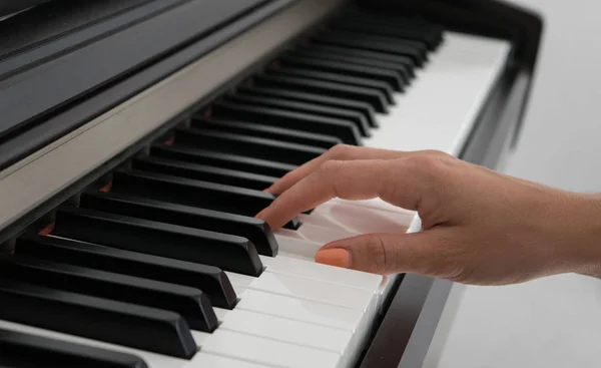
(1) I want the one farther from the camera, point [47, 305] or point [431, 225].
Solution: point [431, 225]
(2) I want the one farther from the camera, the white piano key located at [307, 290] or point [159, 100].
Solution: point [159, 100]
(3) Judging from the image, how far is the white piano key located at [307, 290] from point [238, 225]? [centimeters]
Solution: 4.7 cm
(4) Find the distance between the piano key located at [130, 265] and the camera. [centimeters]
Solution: 46.2 cm
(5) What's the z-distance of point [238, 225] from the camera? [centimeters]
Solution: 50.3 cm
